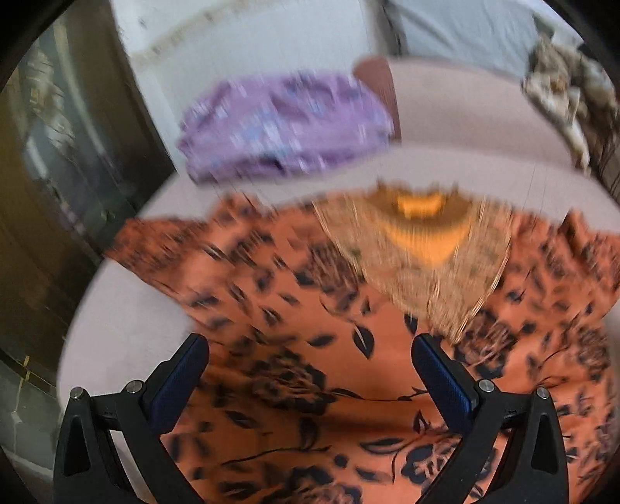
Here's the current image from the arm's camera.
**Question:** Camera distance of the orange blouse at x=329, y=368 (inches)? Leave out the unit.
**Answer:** 6.3

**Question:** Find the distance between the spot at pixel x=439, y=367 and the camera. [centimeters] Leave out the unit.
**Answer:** 7.8

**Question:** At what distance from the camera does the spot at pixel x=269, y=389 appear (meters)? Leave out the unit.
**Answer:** 0.143

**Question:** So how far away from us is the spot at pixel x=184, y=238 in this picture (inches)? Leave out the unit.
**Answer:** 12.4

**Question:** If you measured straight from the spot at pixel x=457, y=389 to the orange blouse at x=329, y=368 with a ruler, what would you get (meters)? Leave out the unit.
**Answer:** 0.109

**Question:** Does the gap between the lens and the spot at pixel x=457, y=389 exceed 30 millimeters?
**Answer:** Yes.

